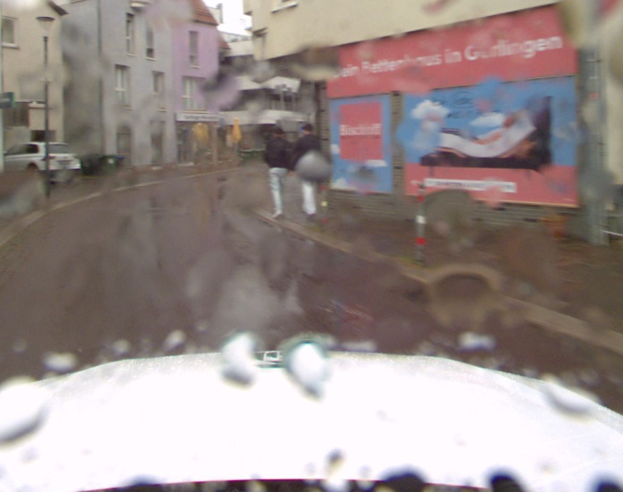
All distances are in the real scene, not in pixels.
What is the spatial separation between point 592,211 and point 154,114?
89.2ft

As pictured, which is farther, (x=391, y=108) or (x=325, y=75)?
(x=325, y=75)

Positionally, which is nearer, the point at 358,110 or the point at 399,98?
the point at 399,98

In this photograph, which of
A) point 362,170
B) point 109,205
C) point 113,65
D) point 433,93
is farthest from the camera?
point 113,65

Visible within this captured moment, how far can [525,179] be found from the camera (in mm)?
8578

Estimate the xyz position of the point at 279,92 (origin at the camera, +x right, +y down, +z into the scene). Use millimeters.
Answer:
(-3502, -16325, 58234)

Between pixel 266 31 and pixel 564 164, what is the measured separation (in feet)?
22.5

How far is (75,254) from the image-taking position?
25.1 ft

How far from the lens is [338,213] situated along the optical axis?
444 inches

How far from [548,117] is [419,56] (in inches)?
94.4

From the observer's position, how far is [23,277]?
6.24 meters

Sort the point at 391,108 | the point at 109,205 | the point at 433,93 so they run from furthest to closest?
the point at 109,205, the point at 391,108, the point at 433,93

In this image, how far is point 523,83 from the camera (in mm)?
8294

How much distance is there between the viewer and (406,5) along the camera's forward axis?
9.28 m

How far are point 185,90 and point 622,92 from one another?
29852 mm

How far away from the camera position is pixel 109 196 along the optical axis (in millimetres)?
16193

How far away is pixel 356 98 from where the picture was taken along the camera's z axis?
416 inches

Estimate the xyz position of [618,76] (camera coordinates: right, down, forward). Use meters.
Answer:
(4.04, -2.24, 7.43)

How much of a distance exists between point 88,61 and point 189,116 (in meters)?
8.04

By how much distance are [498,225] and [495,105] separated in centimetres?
184

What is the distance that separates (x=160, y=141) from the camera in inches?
1249

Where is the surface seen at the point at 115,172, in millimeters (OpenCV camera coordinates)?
(-9735, -3571, 26784)
